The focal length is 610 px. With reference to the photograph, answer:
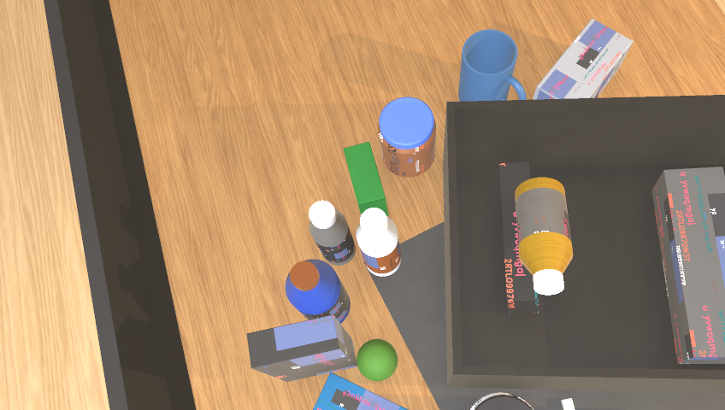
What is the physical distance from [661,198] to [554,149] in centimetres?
14.3

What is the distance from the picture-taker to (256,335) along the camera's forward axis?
0.62 meters

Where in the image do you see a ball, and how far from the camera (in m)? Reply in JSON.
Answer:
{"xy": [377, 360], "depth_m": 0.719}

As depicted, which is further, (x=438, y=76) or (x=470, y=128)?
(x=438, y=76)

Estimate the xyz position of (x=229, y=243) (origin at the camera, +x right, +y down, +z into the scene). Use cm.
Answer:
(-18.3, 5.4, 84.2)

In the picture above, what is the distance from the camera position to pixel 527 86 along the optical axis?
0.88m

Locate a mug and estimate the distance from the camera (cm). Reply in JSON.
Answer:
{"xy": [488, 59], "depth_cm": 85.9}

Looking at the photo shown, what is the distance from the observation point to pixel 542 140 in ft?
2.49

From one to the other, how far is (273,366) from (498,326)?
296 millimetres

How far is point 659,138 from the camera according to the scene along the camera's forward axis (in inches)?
29.36

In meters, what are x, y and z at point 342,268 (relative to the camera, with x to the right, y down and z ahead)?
(-0.027, 0.085, 0.814)

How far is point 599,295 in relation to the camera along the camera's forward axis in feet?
2.51

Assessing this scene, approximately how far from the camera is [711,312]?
67.9 centimetres

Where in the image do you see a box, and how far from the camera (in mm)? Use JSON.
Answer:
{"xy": [515, 270], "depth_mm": 702}

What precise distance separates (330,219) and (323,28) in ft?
1.31

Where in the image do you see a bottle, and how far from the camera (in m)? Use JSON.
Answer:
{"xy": [331, 233], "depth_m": 0.708}

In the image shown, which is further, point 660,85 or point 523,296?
point 660,85

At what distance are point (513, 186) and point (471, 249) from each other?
0.11 meters

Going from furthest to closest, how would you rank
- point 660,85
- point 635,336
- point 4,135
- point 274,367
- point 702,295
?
1. point 4,135
2. point 660,85
3. point 635,336
4. point 702,295
5. point 274,367

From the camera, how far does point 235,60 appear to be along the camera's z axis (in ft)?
3.11

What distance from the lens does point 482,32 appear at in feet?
2.63
